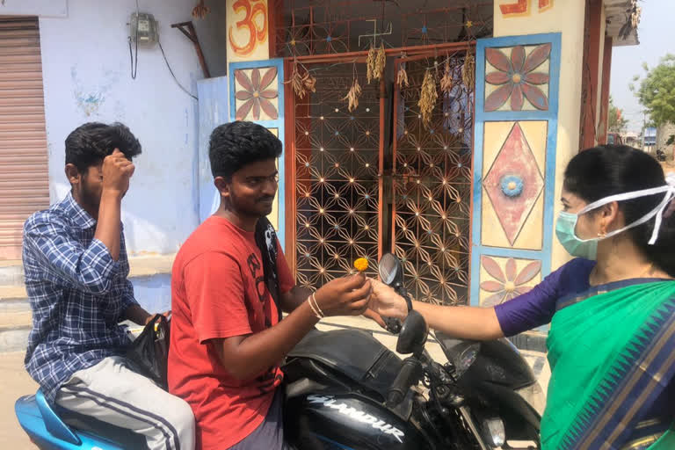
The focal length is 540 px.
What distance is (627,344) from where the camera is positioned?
4.37ft

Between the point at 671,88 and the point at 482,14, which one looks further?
the point at 671,88

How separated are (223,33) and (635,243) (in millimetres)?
6073

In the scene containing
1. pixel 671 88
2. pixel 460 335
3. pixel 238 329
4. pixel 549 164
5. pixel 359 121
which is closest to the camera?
pixel 238 329

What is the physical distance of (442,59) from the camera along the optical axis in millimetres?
5051

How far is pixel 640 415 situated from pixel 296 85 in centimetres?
463

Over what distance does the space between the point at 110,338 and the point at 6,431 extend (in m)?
2.25

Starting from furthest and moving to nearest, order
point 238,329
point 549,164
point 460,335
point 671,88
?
point 671,88
point 549,164
point 460,335
point 238,329

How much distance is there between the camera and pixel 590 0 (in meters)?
5.51

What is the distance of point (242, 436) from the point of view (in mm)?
1608

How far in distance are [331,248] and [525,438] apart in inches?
165

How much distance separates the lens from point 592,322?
56.1 inches

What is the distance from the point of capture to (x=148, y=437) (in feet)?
5.65

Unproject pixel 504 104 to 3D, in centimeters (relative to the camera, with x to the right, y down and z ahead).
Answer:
(145, -104, 463)

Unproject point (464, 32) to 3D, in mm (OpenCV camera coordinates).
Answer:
(1231, -1869, 5191)

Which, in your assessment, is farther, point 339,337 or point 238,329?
point 339,337

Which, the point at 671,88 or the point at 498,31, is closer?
the point at 498,31

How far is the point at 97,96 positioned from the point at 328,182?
2751 millimetres

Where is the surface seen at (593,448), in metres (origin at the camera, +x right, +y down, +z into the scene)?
(0.67, 0.59, 1.40)

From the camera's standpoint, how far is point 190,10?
6160 mm

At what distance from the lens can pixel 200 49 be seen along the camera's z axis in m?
6.23

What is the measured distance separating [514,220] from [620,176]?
3.33m

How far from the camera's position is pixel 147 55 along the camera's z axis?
19.8 ft
